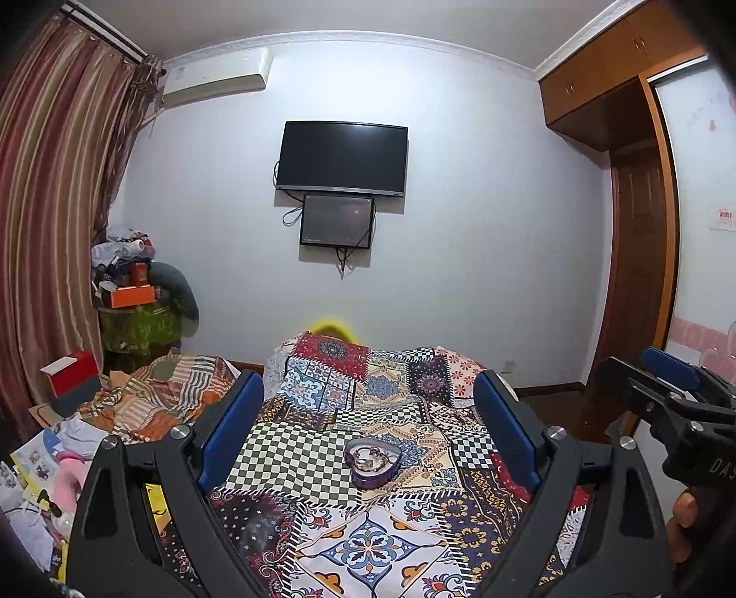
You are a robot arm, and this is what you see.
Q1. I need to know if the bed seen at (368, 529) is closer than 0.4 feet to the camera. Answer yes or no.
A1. no

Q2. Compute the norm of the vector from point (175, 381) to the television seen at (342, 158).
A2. They're about 4.6 feet apart.

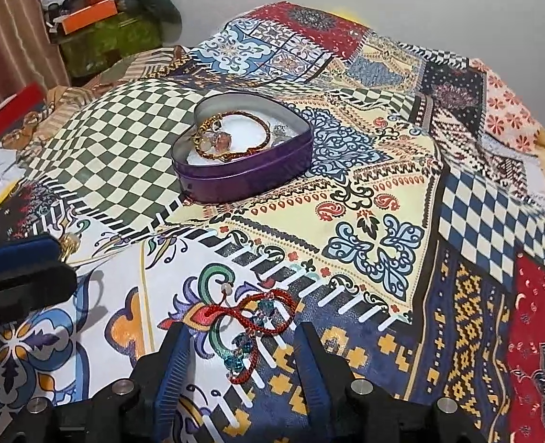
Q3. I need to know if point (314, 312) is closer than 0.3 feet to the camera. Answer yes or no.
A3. no

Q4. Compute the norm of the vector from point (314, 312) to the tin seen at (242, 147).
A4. They're about 0.4 feet apart.

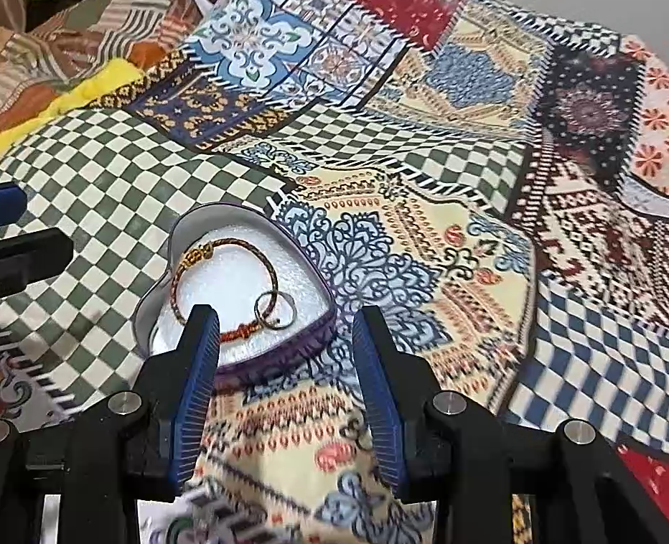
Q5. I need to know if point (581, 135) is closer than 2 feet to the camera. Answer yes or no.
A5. yes

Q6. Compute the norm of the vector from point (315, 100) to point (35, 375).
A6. They're about 1.2 feet apart.

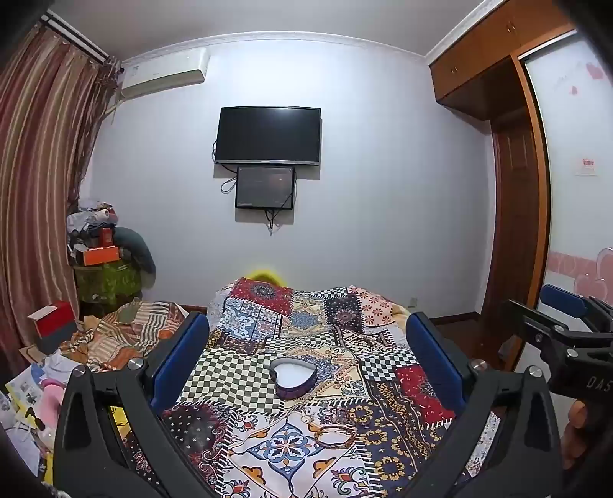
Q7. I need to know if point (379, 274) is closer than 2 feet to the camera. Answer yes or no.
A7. no

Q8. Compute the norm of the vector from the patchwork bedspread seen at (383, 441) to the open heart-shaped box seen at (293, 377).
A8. They're about 0.8 feet apart.

